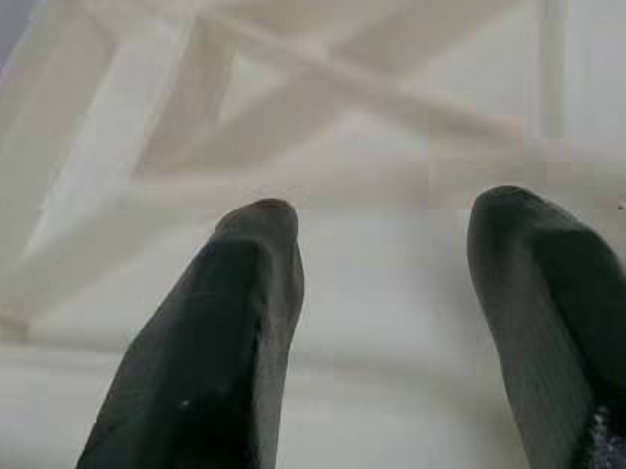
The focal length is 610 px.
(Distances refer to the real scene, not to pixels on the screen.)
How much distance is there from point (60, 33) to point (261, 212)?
11.64 inches

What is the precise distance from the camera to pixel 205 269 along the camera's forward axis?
0.240ft

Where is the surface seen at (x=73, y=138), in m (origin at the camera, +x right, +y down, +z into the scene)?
(-0.119, -0.048, 0.304)

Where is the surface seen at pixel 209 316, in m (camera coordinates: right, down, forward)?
(-0.011, 0.009, 0.066)

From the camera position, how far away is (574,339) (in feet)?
0.207

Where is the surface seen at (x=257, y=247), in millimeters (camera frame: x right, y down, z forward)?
(-7, 1, 74)

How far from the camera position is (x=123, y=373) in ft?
0.221

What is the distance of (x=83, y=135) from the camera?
0.298 m

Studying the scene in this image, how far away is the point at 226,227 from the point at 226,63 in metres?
0.187

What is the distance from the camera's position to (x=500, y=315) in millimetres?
87

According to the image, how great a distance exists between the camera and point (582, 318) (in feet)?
0.211

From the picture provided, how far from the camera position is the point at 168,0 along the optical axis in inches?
12.11

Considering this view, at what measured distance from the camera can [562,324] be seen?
0.212ft

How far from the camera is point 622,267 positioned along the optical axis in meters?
0.070
